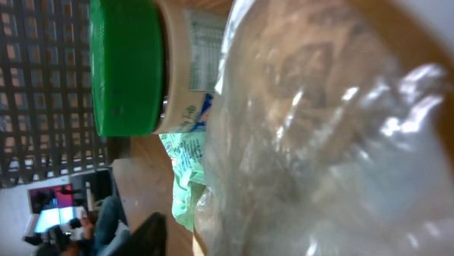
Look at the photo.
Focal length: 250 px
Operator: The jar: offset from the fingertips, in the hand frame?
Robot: Left by 28 mm / up by 65 mm / forward by 42 mm.
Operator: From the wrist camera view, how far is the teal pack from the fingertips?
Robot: 84 mm.
